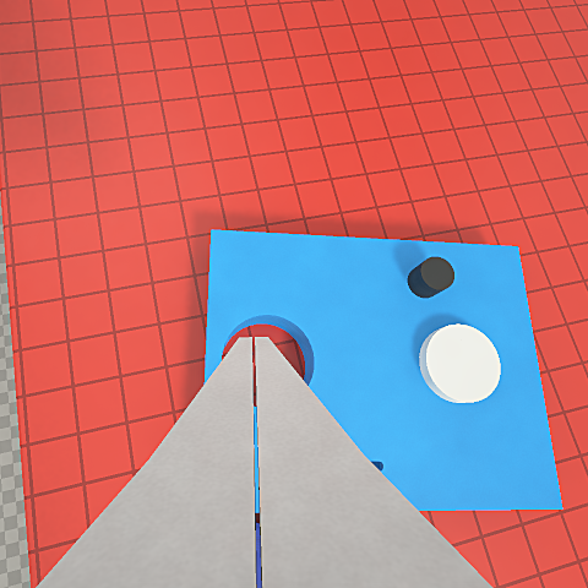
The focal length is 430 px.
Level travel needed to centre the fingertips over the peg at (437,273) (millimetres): 139
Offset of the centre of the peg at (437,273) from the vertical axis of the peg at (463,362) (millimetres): 54
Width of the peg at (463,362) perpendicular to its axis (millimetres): 46
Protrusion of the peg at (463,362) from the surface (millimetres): 9
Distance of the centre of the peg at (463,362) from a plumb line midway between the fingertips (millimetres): 137
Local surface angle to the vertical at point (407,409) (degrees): 90
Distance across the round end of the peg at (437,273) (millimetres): 21
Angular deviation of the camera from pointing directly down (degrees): 20
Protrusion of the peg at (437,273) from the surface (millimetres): 18
